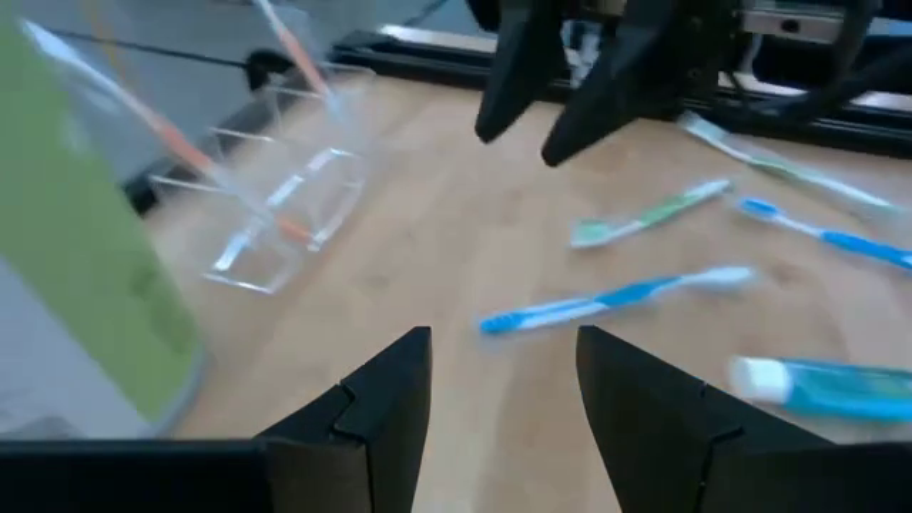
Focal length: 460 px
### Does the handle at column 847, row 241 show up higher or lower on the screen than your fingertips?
Higher

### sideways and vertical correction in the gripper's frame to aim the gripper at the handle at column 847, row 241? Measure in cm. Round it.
Right: 28 centimetres, down: 5 centimetres

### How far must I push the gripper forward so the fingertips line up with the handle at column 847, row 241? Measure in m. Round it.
0.23 metres

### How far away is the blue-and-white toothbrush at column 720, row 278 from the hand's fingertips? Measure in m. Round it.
0.25 metres

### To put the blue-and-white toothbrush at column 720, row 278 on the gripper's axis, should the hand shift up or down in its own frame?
Down

